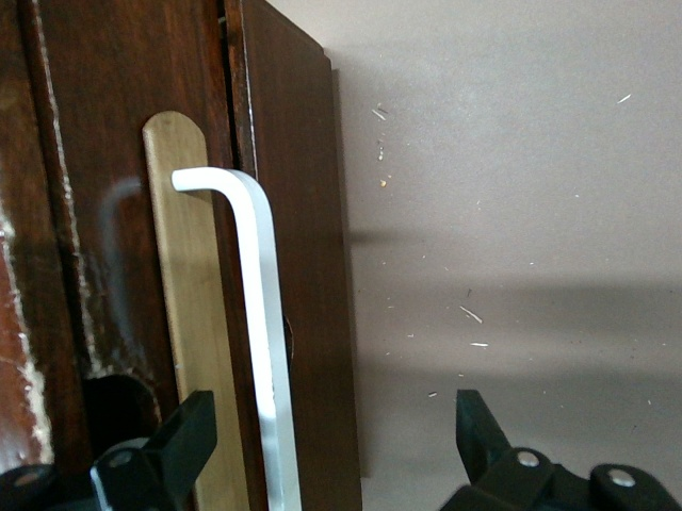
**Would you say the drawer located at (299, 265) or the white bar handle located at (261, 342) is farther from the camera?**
drawer

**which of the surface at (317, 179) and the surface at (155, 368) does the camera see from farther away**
surface at (317, 179)

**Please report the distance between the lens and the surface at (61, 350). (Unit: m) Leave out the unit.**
0.110

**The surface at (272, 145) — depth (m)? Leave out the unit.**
0.193

